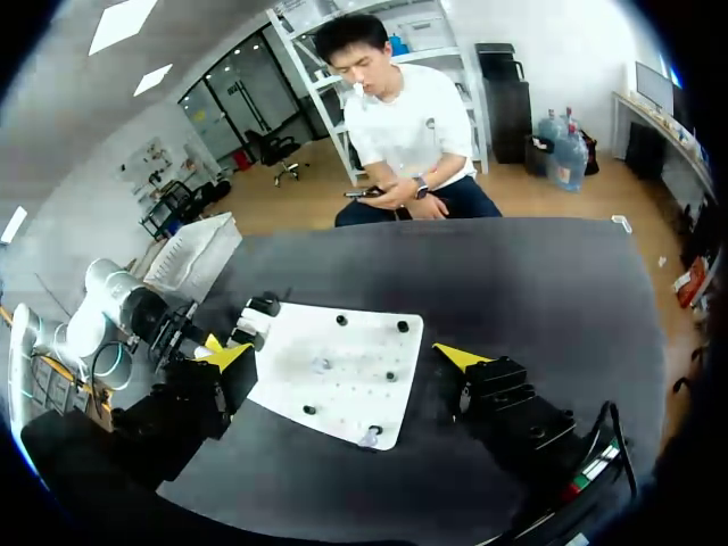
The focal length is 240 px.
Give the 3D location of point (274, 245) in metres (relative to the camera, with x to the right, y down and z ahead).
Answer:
(-0.166, -0.044, 0.511)

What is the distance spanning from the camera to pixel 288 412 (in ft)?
0.803

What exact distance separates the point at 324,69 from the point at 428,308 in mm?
1941

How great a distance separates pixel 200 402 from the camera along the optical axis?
0.173ft

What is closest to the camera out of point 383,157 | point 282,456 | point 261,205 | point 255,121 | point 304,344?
point 282,456

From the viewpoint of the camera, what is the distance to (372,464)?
0.181 m

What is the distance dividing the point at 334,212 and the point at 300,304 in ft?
5.512

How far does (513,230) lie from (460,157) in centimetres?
49.1

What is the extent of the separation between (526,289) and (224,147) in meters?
5.363

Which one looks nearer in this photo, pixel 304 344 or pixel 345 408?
pixel 345 408

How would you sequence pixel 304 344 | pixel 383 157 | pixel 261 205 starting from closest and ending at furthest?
pixel 304 344
pixel 383 157
pixel 261 205

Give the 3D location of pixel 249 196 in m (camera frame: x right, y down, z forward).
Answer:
(-1.427, -0.980, 3.109)

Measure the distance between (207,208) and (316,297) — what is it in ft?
14.219

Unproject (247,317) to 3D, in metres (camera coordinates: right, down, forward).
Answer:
(-0.175, 0.089, 0.377)

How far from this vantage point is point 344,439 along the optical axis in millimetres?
209

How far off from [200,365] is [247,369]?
2.6 cm

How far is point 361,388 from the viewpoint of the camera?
0.239 metres

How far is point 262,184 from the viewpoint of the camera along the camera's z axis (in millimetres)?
3202

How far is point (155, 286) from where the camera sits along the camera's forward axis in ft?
1.747

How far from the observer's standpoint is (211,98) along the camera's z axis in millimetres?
3166

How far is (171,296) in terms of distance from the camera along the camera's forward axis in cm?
56.6

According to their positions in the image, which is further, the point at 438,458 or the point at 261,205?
the point at 261,205

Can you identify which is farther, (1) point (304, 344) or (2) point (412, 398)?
(1) point (304, 344)
